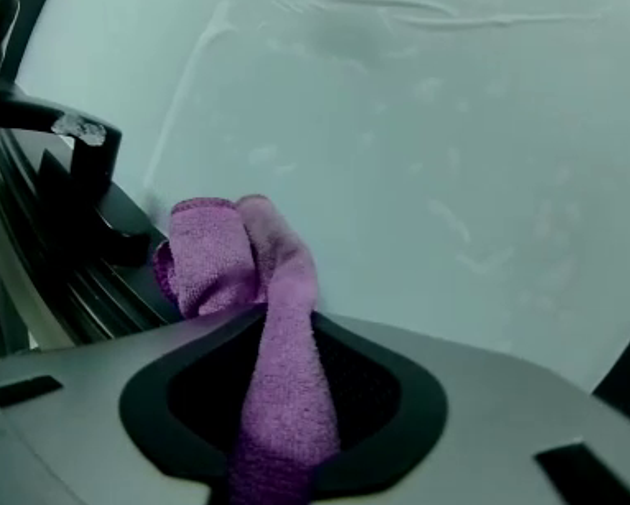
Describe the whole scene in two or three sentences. A fuzzy purple cloth sits in the middle of the view, running over a dark, rounded opening in a grey piece at the bottom. Behind it is a smooth, pale grey-green surface with a few creases and faint marks. Dark parts, including a black handle-like bar with a scuffed pale patch, fill the left side.
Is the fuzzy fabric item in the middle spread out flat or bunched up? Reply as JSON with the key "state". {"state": "bunched up"}
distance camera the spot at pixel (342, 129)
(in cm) The spot at pixel (342, 129) sits about 11.9 cm away.
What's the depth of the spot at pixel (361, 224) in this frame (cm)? Estimated at 13.5 cm.
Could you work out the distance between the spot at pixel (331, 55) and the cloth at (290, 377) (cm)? The distance is about 15.6 cm.
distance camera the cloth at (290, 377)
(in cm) Depth: 9.8 cm.
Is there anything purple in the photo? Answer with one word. Yes
